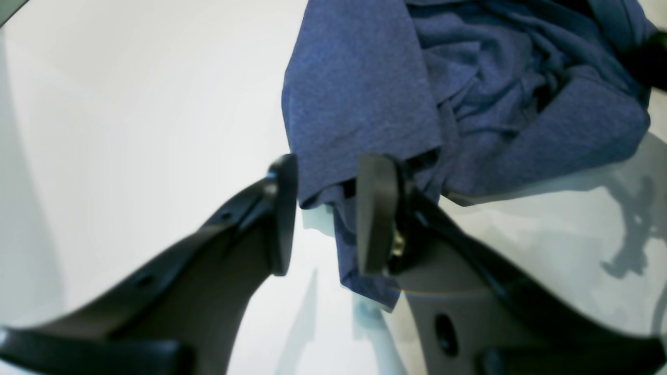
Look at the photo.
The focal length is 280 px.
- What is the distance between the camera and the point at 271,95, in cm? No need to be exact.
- 25 cm.
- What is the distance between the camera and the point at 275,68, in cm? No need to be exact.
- 26 cm.
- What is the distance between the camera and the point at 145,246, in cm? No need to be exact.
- 22 cm.
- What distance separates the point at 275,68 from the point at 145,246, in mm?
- 186 mm.
